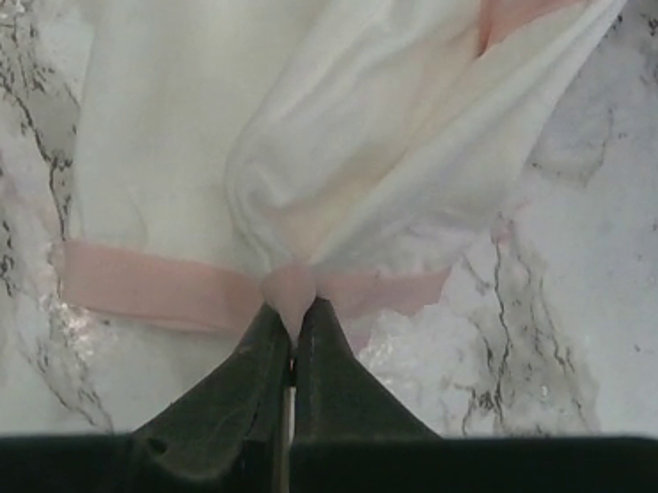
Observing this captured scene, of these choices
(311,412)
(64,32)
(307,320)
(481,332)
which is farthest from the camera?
(481,332)

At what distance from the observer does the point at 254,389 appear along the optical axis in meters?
0.095

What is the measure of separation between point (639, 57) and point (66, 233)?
0.167 m

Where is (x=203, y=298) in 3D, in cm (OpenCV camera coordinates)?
(-3.3, 1.3, 18.1)

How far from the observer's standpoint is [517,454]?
3.4cm

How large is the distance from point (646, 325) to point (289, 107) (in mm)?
140

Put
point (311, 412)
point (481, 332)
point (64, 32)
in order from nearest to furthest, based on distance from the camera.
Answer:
point (311, 412) < point (64, 32) < point (481, 332)

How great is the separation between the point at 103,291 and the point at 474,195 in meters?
0.101

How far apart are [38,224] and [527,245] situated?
134 millimetres

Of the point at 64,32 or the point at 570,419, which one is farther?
the point at 570,419

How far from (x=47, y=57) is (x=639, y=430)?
0.201 metres

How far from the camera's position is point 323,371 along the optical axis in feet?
0.332

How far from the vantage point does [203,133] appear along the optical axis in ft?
0.580

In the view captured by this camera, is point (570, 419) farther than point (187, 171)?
Yes

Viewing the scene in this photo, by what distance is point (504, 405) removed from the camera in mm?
206

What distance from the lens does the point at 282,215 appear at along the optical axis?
131 millimetres

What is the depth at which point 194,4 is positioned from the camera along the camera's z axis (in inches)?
6.88

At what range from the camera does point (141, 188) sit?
0.177 meters

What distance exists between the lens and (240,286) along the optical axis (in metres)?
0.178

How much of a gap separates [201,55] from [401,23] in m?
0.065

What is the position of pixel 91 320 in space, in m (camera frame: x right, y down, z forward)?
(-0.063, 0.019, 0.185)

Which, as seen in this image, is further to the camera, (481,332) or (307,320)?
(481,332)

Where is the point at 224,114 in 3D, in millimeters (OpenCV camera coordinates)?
(-27, -34, 177)
